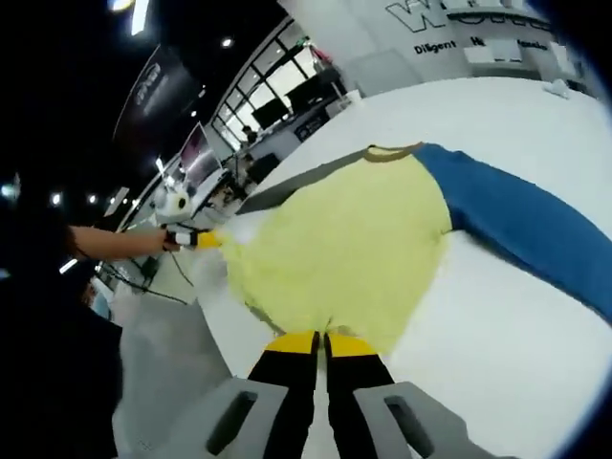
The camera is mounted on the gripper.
estimated depth of the spot at x=396, y=299 (cm): 17.3
the spot at x=224, y=359 z-depth (cm): 24.4
range the spot at x=224, y=359 to the spot at x=396, y=299 (cm): 25.8
depth excess of the spot at x=338, y=78 over the spot at x=170, y=200 (cm): 164.3
closer to camera (the spot at x=344, y=82 vs the spot at x=188, y=232): spot at x=188, y=232
the spot at x=252, y=200 distance to camera (cm): 64.3
Distance (the spot at x=188, y=232, the spot at x=338, y=78) (cm): 266.5
